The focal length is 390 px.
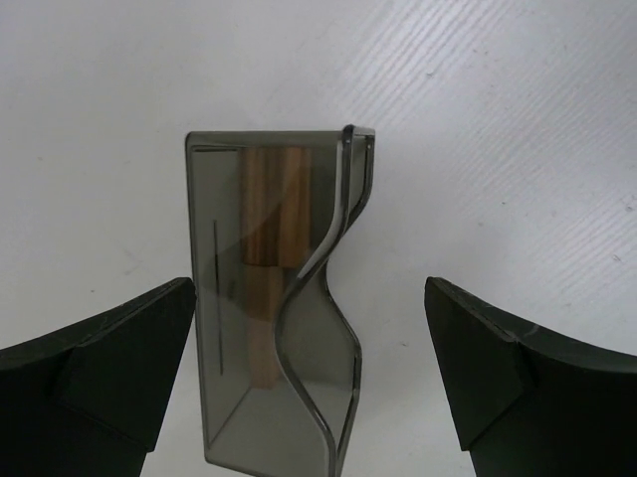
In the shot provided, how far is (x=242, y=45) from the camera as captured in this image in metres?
0.20

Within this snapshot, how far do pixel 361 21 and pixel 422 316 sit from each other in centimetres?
15.8

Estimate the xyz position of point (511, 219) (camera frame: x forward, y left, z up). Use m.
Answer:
(0.200, -0.098, 0.013)

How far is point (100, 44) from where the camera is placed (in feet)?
0.69

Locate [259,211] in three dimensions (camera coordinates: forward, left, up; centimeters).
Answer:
(18.3, 2.9, 1.5)

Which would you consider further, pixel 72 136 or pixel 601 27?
pixel 72 136

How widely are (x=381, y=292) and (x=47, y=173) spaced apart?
0.702ft

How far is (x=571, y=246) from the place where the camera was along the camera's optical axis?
0.20 meters

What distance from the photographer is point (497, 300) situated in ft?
0.70

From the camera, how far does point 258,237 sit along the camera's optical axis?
186 mm

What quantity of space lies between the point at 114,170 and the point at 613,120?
26.3 centimetres

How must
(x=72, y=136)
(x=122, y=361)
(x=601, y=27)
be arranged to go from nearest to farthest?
(x=122, y=361), (x=601, y=27), (x=72, y=136)

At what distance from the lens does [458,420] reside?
0.12 m

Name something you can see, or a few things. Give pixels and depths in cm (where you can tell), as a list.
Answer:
- tan block [267,248]: 18.8 cm
- bin [274,397]

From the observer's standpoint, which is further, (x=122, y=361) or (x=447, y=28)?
(x=447, y=28)

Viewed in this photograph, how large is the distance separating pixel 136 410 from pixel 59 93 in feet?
0.66

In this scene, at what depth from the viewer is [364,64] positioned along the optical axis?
0.629 feet

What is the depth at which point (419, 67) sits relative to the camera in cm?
18.8
